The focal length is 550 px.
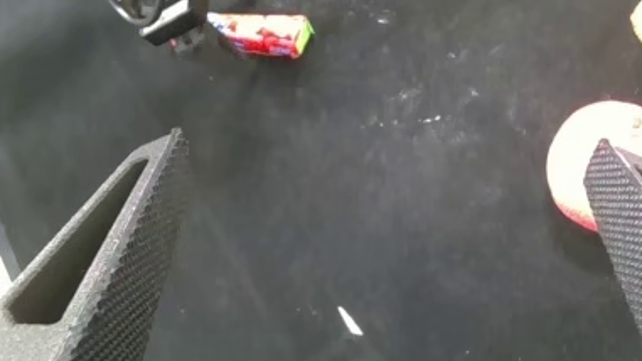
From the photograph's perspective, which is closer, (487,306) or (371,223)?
(487,306)

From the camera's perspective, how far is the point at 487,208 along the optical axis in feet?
1.146

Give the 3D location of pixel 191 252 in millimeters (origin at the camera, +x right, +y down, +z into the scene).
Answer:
(-93, 52, 402)

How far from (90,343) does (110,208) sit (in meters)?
0.031

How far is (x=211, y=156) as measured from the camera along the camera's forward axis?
431 millimetres

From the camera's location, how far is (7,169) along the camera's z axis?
491mm

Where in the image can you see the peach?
(575, 157)

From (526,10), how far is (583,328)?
23.1 cm

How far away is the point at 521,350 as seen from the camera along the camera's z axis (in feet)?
1.016

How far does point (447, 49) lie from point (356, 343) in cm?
22.2

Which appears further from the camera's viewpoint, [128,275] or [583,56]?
[583,56]

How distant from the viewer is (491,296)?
1.073 ft

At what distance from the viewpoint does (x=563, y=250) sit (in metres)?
0.325

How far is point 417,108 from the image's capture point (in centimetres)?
39.4

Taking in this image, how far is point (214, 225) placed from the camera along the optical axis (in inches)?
15.95

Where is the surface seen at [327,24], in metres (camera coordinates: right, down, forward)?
(0.006, -0.128, 0.450)

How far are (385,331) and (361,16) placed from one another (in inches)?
9.86

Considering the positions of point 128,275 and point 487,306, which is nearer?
point 128,275
